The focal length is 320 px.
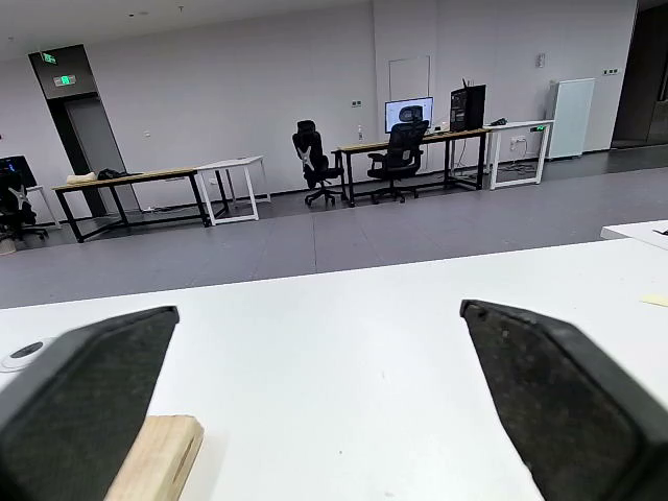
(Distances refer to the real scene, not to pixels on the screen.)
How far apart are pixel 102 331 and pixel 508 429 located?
9.4cm

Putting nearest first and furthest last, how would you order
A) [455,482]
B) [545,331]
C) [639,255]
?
[545,331], [455,482], [639,255]

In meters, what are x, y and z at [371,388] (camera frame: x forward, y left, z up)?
(0.239, -0.031, -0.085)

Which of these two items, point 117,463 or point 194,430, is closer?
point 117,463

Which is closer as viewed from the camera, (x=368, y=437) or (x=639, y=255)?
(x=368, y=437)

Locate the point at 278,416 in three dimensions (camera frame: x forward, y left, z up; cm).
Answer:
(22.6, 3.6, -10.0)

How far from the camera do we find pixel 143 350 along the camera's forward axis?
80 millimetres

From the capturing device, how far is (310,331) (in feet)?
1.035

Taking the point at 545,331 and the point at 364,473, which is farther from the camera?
the point at 364,473

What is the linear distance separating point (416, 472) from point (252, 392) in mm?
132

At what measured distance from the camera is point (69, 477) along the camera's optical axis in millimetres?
52

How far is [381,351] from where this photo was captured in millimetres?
275

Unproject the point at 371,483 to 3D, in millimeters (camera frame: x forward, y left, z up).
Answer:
(179, -24, -117)

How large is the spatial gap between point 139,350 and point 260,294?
0.322 m

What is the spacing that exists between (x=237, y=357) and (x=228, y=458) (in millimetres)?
103

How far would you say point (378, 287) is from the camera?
37.5 centimetres

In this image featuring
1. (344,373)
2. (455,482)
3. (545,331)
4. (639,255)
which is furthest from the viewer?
(639,255)

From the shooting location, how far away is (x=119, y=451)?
67 millimetres

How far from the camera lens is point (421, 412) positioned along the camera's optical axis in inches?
8.48

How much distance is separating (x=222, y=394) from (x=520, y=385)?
0.762ft

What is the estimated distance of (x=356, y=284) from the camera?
387mm

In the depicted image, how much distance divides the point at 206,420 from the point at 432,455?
0.513 ft

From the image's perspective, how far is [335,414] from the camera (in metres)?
0.222
